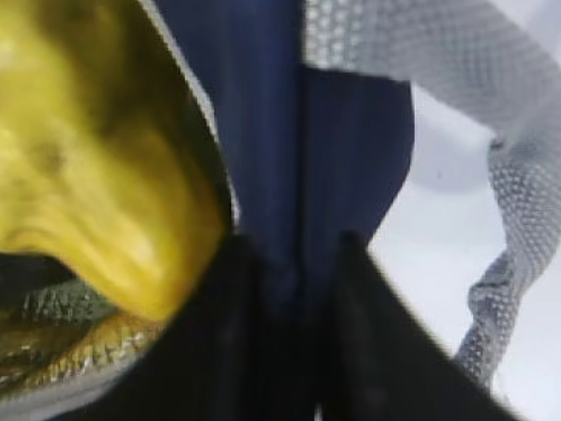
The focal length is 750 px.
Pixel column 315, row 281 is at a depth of 10.7 cm.
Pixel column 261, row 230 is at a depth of 10.7 cm.
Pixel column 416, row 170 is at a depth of 26.7 cm.
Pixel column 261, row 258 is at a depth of 10.5 cm.
